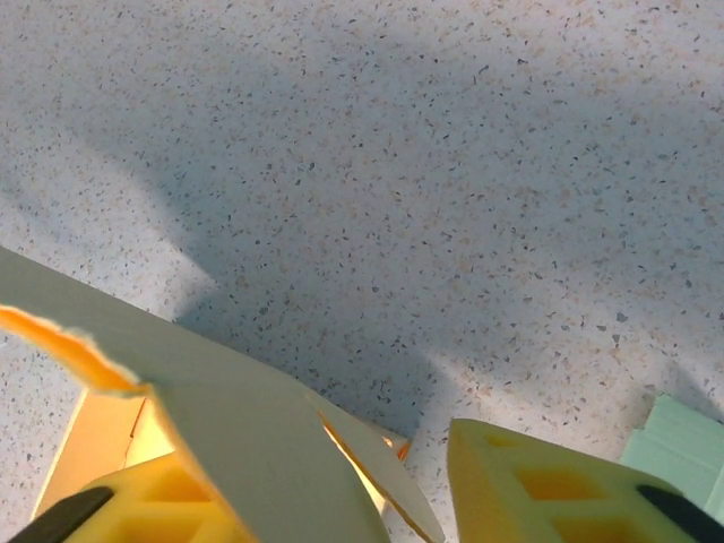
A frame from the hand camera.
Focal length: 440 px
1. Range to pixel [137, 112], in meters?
0.296 m.
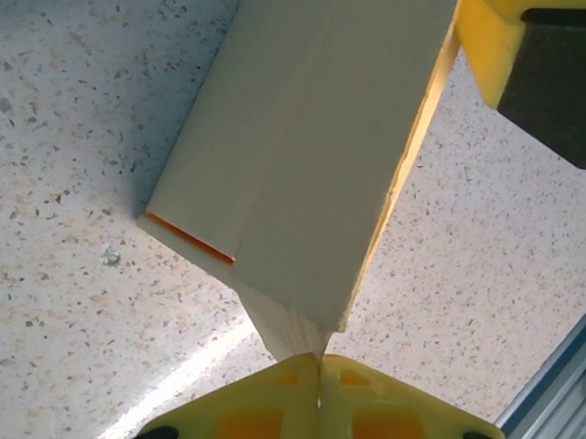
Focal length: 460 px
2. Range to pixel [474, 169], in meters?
0.302 m.
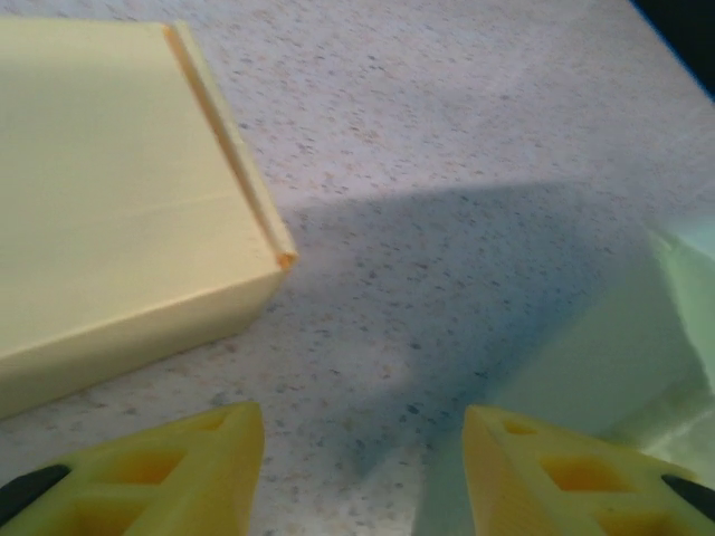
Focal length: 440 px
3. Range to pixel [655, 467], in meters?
0.065 m.
